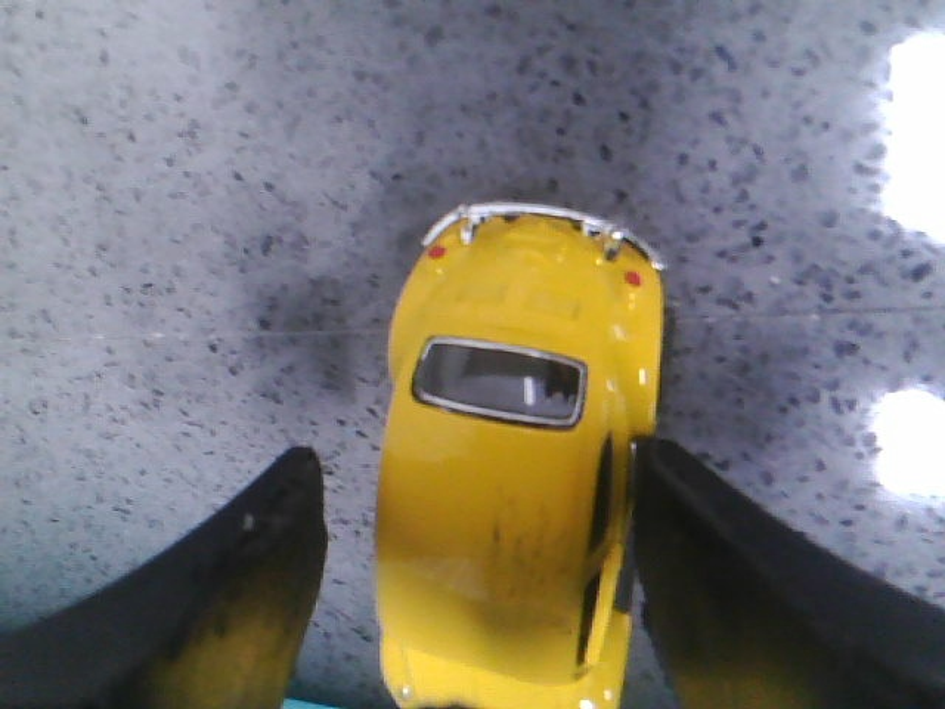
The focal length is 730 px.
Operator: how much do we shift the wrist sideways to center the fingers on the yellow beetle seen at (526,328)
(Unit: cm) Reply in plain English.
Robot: To line the gripper up with the yellow beetle, it needs to move 0.8 cm right.
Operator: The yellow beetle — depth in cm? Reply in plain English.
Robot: Relative to the camera, the yellow beetle sits at a depth of 10.9 cm.
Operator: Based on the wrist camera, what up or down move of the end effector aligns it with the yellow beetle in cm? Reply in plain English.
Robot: The vertical component of the yellow beetle's offset from the gripper axis, in the wrist image, is 3.3 cm up.
